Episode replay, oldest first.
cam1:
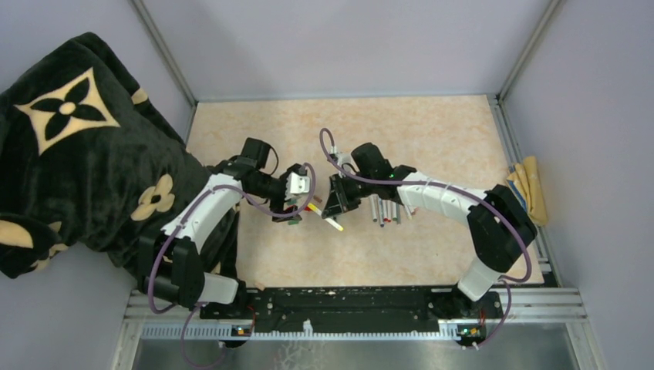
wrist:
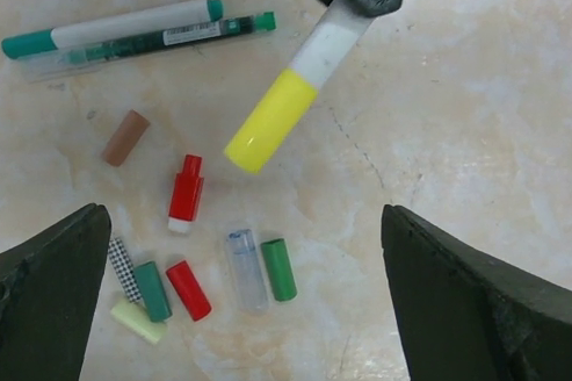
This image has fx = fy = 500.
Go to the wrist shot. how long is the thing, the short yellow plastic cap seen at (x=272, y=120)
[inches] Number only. 1.2
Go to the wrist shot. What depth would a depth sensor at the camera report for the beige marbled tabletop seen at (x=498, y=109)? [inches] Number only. 9.9
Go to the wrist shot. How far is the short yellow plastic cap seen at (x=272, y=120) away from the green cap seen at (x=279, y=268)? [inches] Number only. 5.3
